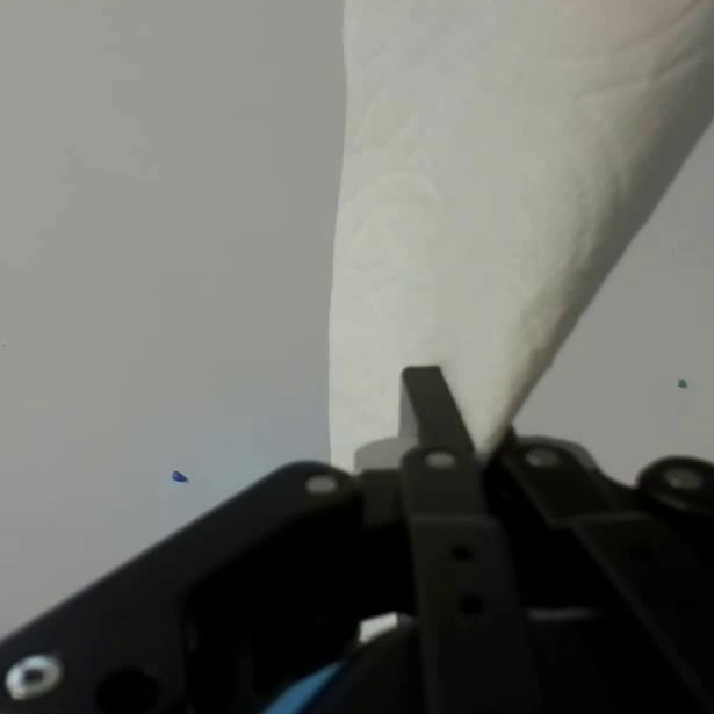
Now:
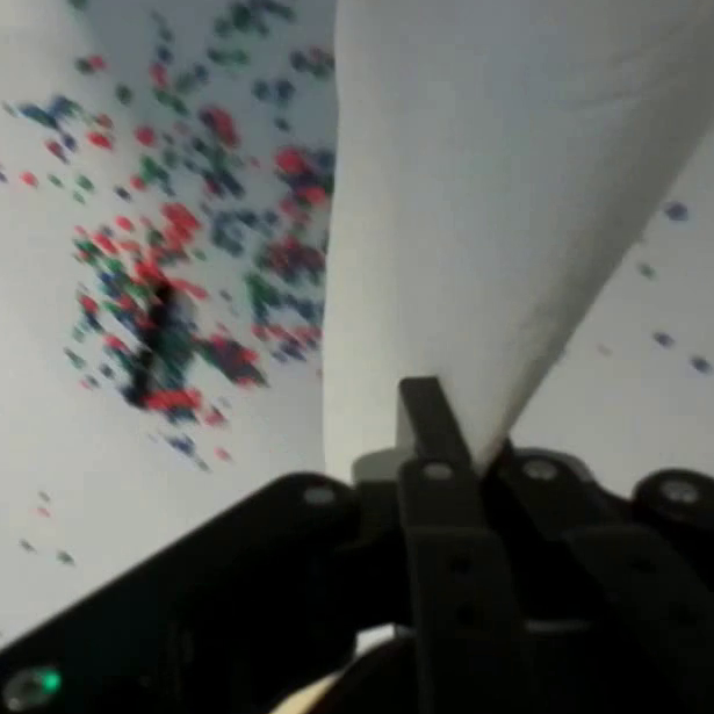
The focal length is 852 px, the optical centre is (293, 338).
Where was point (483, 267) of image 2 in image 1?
moved
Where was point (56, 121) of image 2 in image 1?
out of view
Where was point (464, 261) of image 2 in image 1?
moved
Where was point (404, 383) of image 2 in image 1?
moved
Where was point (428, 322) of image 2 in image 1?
moved
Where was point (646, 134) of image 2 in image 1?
moved
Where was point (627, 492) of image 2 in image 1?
on the gripper
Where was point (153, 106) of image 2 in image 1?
out of view
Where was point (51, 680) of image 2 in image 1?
on the gripper
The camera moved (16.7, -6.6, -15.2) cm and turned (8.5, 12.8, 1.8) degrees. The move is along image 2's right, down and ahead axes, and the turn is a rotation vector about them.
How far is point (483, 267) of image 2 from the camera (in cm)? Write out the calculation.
Same point in image 1: it moved, so can't triangulate
Estimated depth ≈ 15.2 cm
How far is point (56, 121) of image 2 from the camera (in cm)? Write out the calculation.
Same point in image 1: out of view, so can't triangulate
Estimated depth ≈ 40.1 cm
